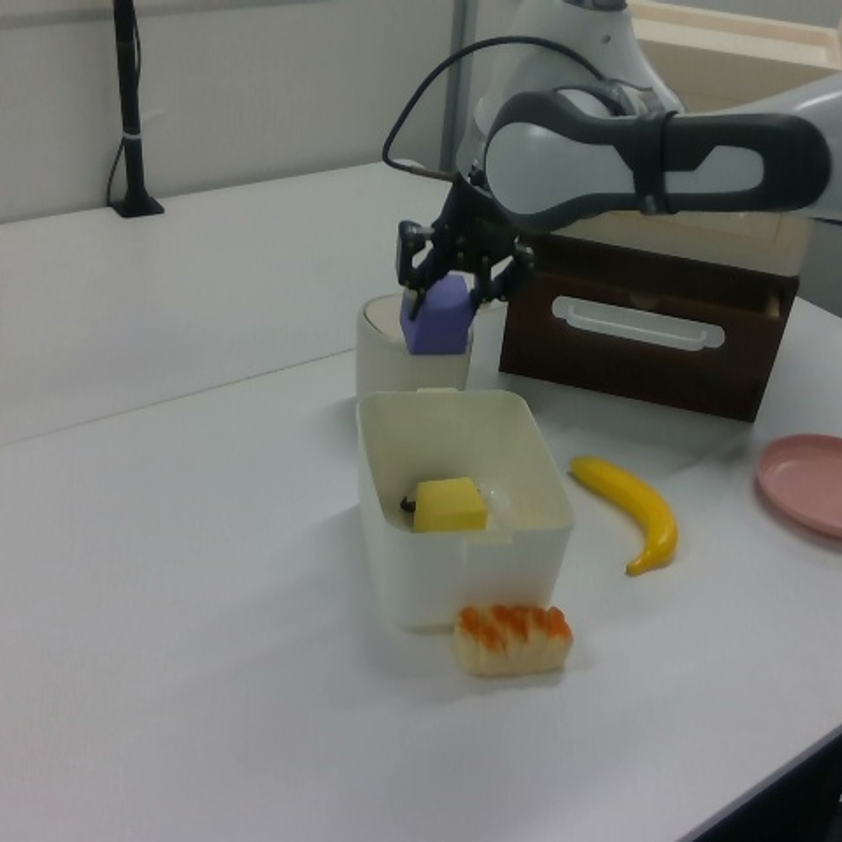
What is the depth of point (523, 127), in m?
0.761
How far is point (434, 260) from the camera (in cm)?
102.6
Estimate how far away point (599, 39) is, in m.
0.813
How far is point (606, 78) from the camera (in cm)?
82.4
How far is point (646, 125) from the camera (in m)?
0.710
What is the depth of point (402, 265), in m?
1.007
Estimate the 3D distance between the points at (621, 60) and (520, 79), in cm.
8.2
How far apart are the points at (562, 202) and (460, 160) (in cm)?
19.4
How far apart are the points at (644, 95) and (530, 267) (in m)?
0.246
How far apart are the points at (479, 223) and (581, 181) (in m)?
0.212
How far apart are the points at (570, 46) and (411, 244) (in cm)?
24.4
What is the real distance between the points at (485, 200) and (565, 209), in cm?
18.2
